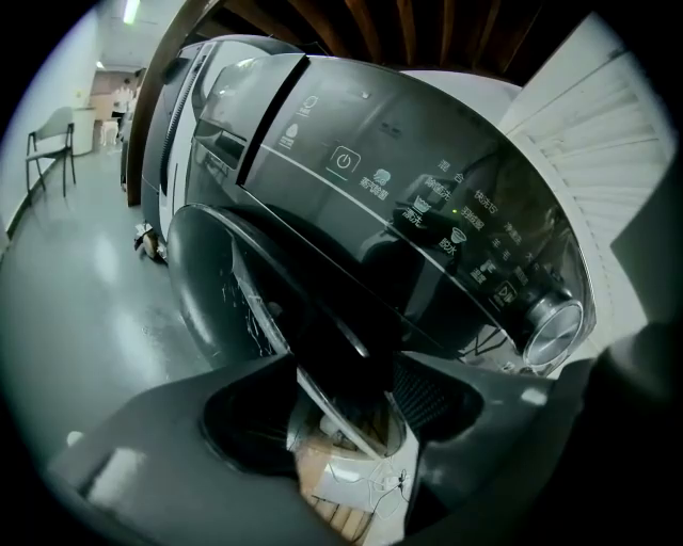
How far off is the lit control panel located at (428,202) from whoever took this picture, in m? 0.080m.
What is the direct line distance between the lit control panel located at (428,202) and the surface at (344,219), in m? 0.052m.
how far apart the surface at (437,161) and the surface at (261,188)
[m] 0.127m.
the depth at the surface at (344,219), in m? 0.100m.
